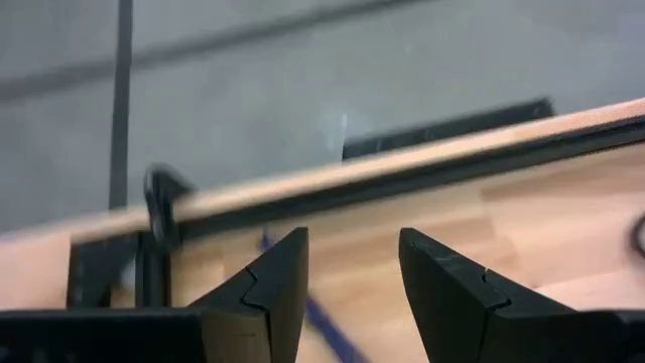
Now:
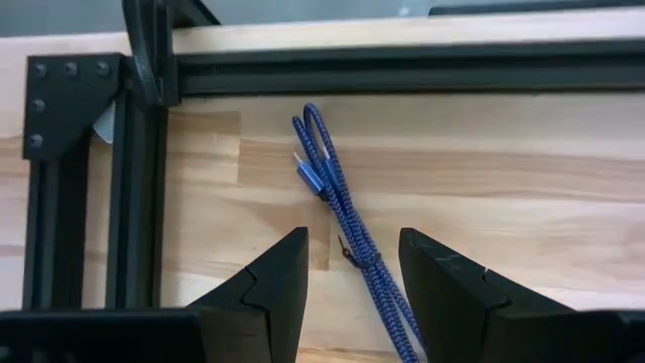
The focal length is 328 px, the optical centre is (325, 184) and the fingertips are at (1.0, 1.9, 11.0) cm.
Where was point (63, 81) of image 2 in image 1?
[98, 253]
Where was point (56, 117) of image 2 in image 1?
[93, 277]
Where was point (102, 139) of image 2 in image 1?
[122, 287]
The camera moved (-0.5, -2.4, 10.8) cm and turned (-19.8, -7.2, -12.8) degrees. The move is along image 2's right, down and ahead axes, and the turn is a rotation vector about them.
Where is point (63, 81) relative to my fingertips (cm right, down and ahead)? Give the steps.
Match in image 1: (98, 253)
Lens distortion: small
Corrected for the turn = (98, 253) rotated by (19.8, 7.2, 12.8) degrees = (155, 94)
Parallax in x = 155 - 63 = 92 px
Pixels from centre = 155 - 325 = -170 px
Depth = (focal length · move right - pixels from centre · move ahead) / parallax = (328 · (-0.5) - (-170) · 10.8) / 92 = (-164 - (-1836)) / 92 = 1672 / 92 = 18.2 cm
Right of the camera ≈ -14.7 cm
Down from the camera ≈ -5.9 cm
From the fingertips = (right, down, depth) - fingertips = (-14.7, -5.9, 18.2) - (1.0, 1.9, 11.0) = (-15.7, -7.8, 7.2) cm
Is that point where the fingertips would close? no
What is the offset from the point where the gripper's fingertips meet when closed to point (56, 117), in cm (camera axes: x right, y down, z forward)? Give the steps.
Match in image 1: (93, 277)
Lens distortion: small
Corrected for the turn = (93, 277) rotated by (19.8, 7.2, 12.8) degrees = (151, 115)
Parallax in x = 151 - 56 = 95 px
Pixels from centre = 151 - 325 = -174 px
Depth = (focal length · move right - pixels from centre · move ahead) / parallax = (328 · (-0.5) - (-174) · 10.8) / 95 = (-164 - (-1879.2)) / 95 = 1715.2 / 95 = 18.1 cm
Right of the camera ≈ -15.1 cm
Down from the camera ≈ -3.8 cm
From the fingertips = (right, down, depth) - fingertips = (-15.1, -3.8, 18.1) - (1.0, 1.9, 11.0) = (-16.1, -5.7, 7.1) cm
Is that point where the fingertips would close? no
